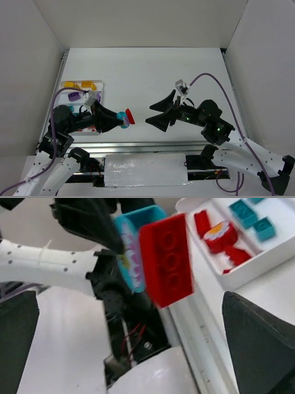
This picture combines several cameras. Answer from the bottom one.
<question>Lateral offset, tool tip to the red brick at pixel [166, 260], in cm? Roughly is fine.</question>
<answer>Close to 2 centimetres right.</answer>
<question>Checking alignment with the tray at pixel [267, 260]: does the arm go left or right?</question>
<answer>Right.</answer>
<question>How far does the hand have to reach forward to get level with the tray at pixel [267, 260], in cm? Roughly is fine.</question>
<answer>Something like 25 centimetres.</answer>
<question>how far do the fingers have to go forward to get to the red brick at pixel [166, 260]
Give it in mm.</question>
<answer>Roughly 59 millimetres.</answer>
